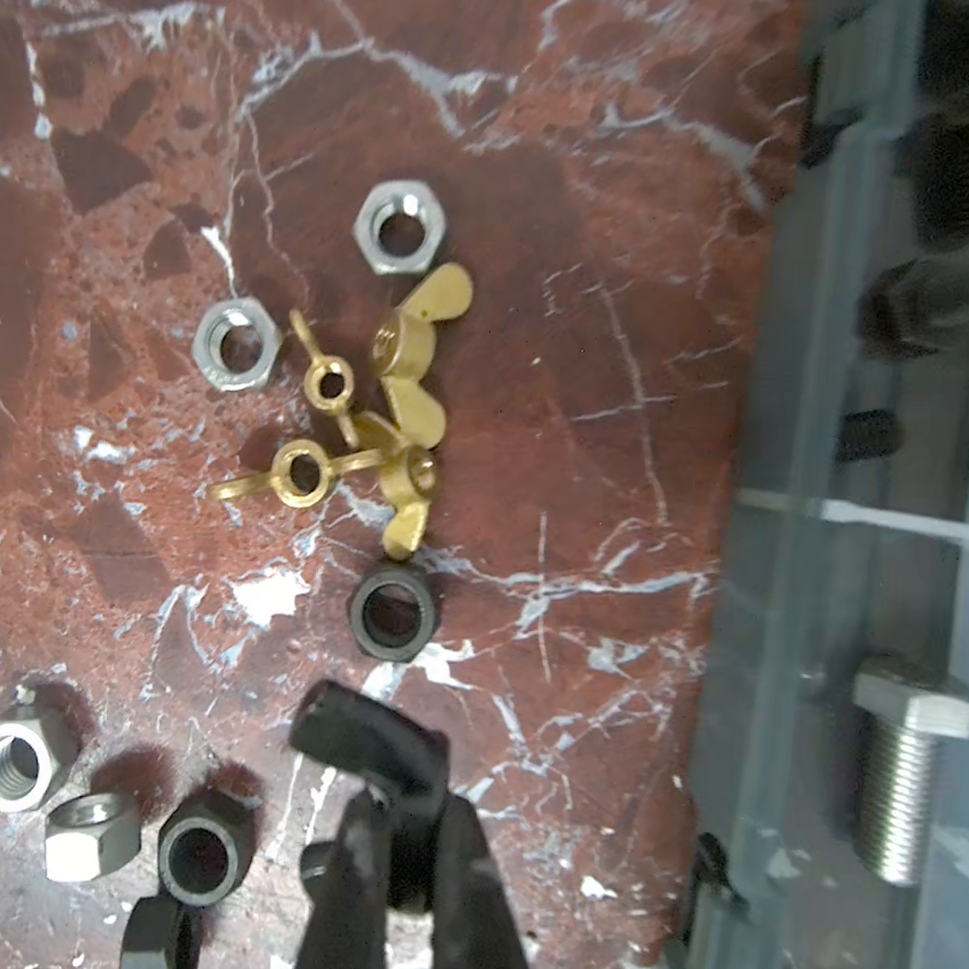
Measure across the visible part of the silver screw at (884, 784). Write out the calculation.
Real span ≈ 4.9 cm
Edge pixels: (859, 855), (924, 676)
Span in pixels = √((924 − 859)² + (855 − 676)²) = 190 px
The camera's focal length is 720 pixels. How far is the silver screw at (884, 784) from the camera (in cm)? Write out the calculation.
Distance = focal length × real span / span in pixels = 720 × 4.9 / 190 = 18.6 cm
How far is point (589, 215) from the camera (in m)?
0.21
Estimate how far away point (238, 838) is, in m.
0.20
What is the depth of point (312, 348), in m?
0.20
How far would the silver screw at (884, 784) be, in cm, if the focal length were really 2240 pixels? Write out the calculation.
Distance = focal length × real span / span in pixels = 2240 × 4.9 / 190 = 57.8 cm
